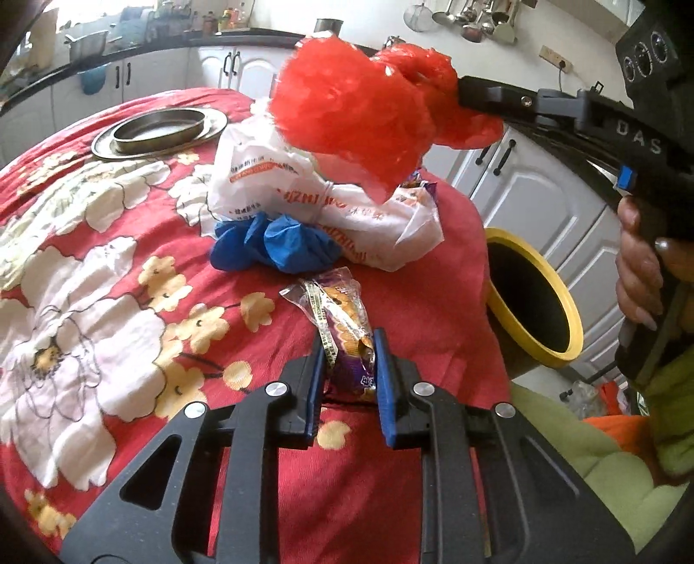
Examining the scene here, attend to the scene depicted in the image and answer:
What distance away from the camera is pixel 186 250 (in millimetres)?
148

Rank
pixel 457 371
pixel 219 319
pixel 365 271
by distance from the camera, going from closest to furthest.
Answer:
pixel 219 319 < pixel 457 371 < pixel 365 271

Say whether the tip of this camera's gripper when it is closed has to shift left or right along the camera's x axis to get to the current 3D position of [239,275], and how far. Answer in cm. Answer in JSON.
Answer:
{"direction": "left", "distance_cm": 6.2}

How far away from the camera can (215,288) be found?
5.37 inches

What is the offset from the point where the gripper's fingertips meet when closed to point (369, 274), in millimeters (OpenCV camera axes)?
(16, -36, 49)

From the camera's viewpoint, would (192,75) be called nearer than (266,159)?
No

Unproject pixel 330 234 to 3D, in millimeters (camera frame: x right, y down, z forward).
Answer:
(-10, -27, 169)

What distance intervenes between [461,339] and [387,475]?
106 millimetres

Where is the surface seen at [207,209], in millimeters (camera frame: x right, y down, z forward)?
(-104, -50, 176)

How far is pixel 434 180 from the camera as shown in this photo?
1.129 feet

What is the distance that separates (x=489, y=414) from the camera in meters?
0.07

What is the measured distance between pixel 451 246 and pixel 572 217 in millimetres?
704

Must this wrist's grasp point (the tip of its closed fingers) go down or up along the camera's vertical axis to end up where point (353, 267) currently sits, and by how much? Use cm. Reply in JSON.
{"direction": "up", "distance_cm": 4.1}

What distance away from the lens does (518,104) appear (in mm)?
73

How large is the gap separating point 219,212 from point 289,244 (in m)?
0.06

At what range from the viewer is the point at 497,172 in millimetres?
660

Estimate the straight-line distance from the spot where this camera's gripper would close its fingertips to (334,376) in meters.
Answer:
0.03

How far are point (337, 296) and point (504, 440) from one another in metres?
0.10

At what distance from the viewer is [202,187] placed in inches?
7.56

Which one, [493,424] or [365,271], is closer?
[493,424]

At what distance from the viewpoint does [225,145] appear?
14.2 centimetres

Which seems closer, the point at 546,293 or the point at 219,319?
the point at 219,319

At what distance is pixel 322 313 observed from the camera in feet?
0.40

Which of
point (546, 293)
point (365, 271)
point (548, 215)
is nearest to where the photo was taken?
point (365, 271)

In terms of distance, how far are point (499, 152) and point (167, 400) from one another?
2.824 feet

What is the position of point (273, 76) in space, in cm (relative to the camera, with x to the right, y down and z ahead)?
(-30.3, -82.3, 84.2)

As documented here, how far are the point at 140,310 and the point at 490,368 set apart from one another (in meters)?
0.22
